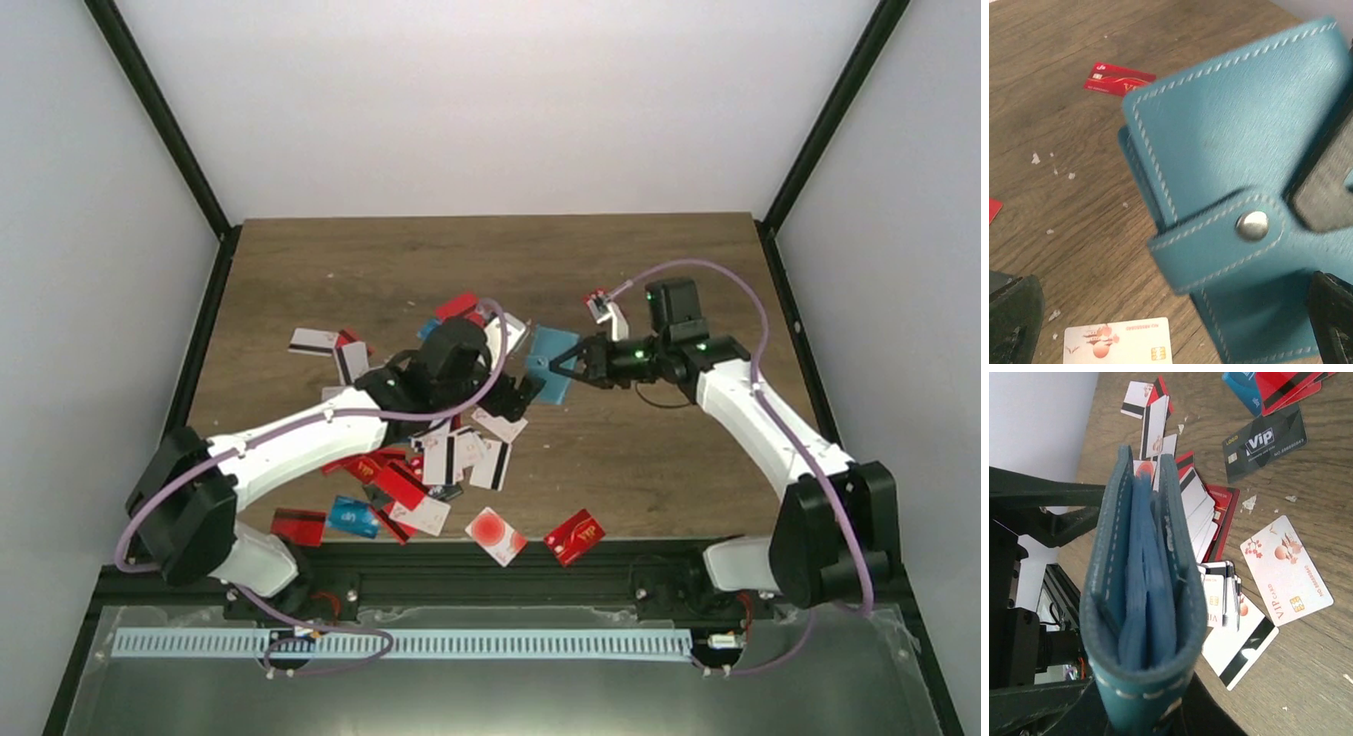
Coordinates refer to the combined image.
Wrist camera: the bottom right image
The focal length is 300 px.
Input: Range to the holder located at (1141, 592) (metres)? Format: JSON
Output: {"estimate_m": 0.052}
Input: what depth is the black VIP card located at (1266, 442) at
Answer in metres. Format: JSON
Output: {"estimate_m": 0.285}
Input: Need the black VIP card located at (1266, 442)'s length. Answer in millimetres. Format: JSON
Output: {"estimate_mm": 83}
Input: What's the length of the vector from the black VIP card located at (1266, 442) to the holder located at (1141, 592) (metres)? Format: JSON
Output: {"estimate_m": 0.287}
